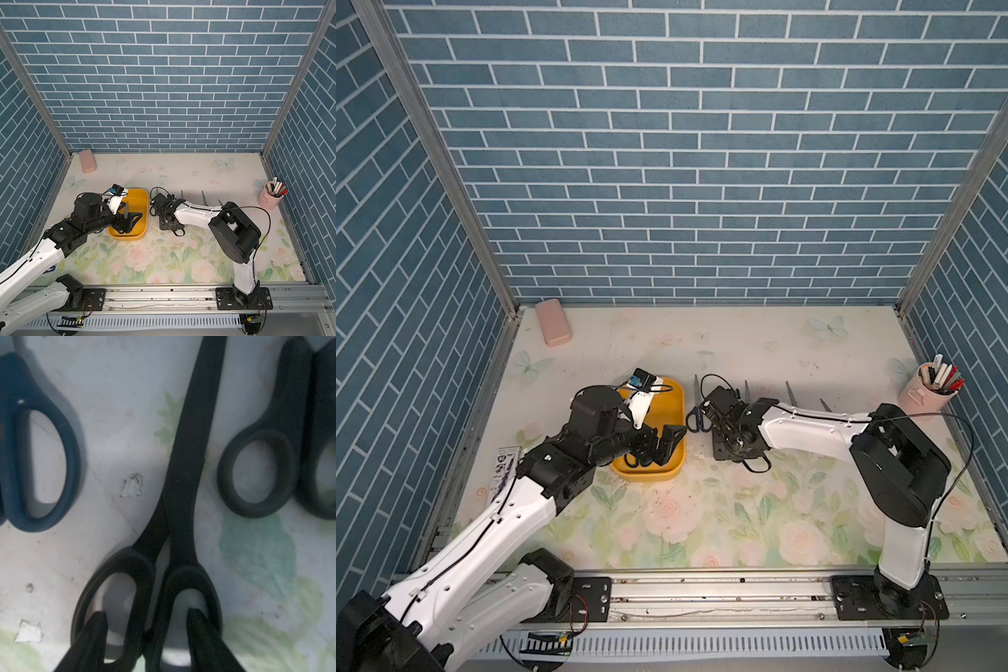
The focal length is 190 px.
<question>What move do the gripper fingers need, in their own frame, to reach the blue-handled scissors at (3, 444)? [m] Answer in a sentence.</question>
<answer>In the tool frame, the blue-handled scissors at (3, 444) are offset from the fingertips by 0.059 meters to the left, 0.075 meters up and 0.020 meters forward.</answer>
<question>For the fingertips, which is closer: the short black scissors at (300, 453) or the long black scissors at (184, 510)? Answer in a sentence.</question>
<answer>For the short black scissors at (300, 453) versus the long black scissors at (184, 510), the item nearer the tool tip is the long black scissors.</answer>
